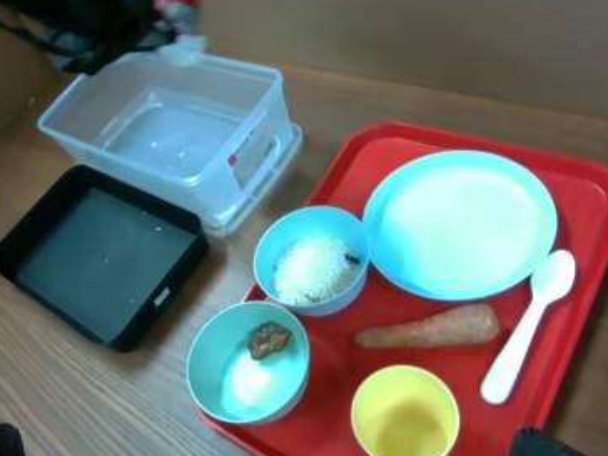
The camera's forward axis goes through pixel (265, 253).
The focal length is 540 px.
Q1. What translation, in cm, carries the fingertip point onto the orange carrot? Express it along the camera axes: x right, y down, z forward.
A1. [17.4, 2.7, 37.4]

